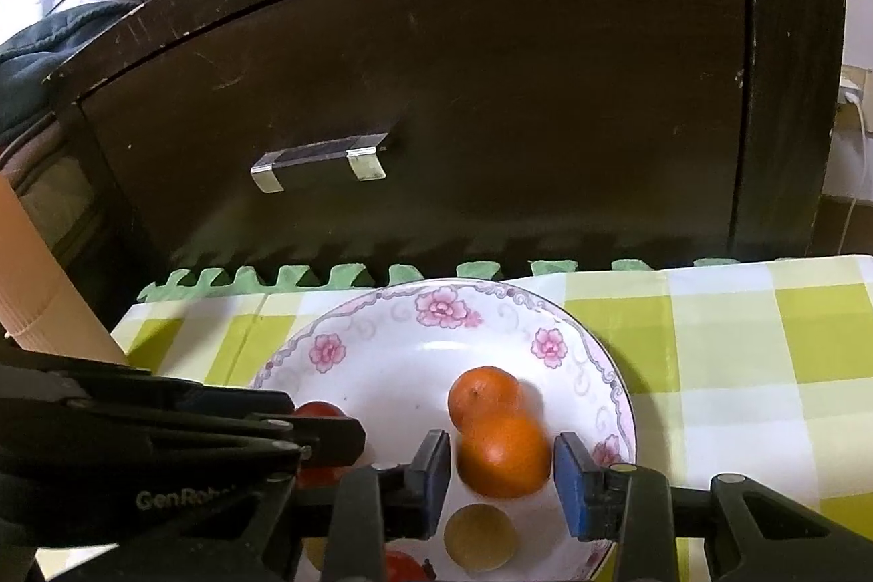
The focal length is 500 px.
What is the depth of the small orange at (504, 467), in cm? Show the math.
True span ~ 2.6 cm
Endpoints: (504, 413), (504, 498)
Span in pixels = 498 - 413 = 85 px
Depth = focal length * true span / span in pixels = 500 * 2.6 / 85 = 15.3 cm
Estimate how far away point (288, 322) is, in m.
0.302
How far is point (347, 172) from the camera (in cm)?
25.5
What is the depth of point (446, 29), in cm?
20.3
